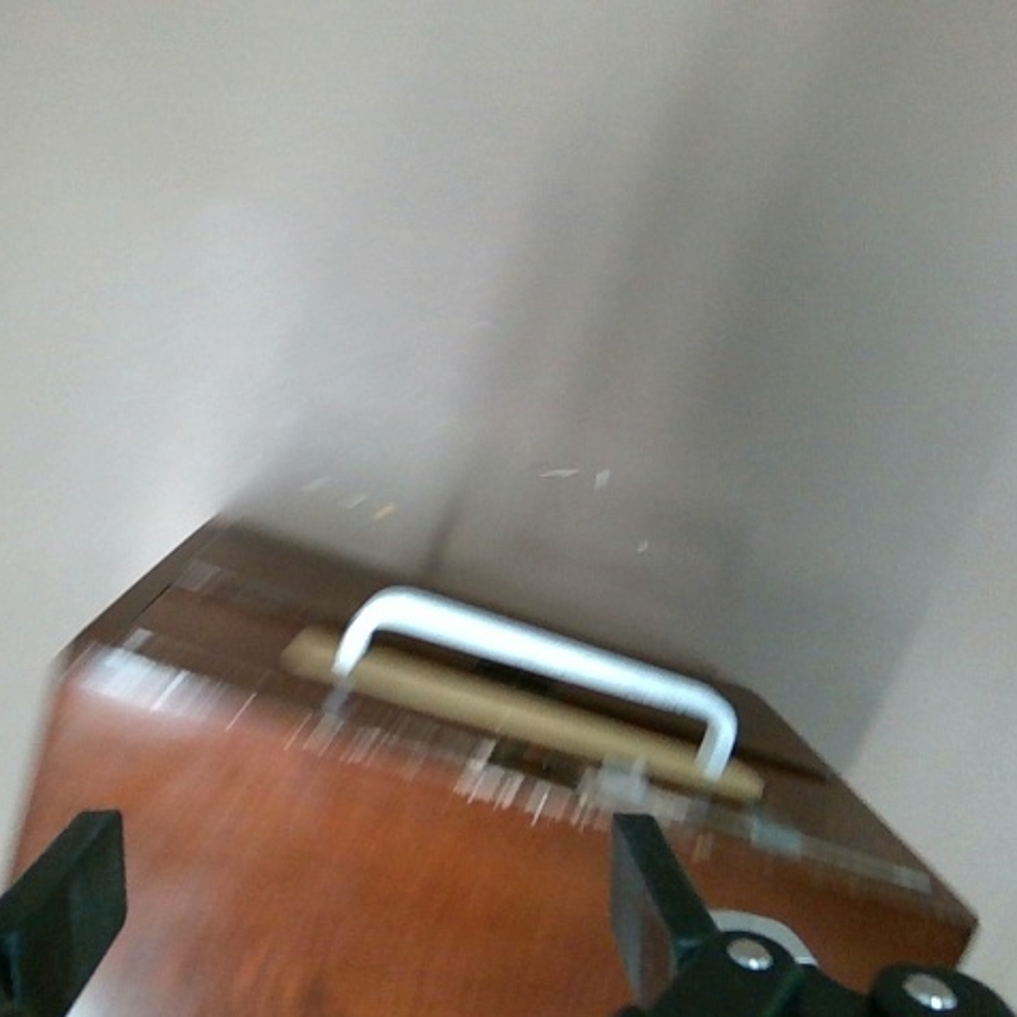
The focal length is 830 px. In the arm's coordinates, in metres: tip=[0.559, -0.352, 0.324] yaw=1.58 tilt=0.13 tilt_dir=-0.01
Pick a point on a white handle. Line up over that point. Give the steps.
White handle: at (402, 609)
Where the gripper would land: (404, 507)
Offset right in the image ≈ 0.003 m
Offset up in the image ≈ -0.009 m
Image right, in the arm's axes = (cos(yaw), sin(yaw)) = (cos(1.58), sin(1.58)) = (-0.009, 1.000)
Image up, in the arm's axes = (-sin(yaw), cos(yaw)) = (-1.000, -0.009)
Move = offset right × image right + offset up × image up = 0.003 × (-0.009, 1.000) + (-0.009) × (-1.000, -0.009) = (0.009, 0.003) m
New position = tip + move = (0.559, -0.352) + (0.009, 0.003) = (0.568, -0.349) m
Distance to move = √(0.009² + 0.003²) = 0.009 m
Lined up before the move (within 0.02 m)? 0.009 < 0.02, so yes
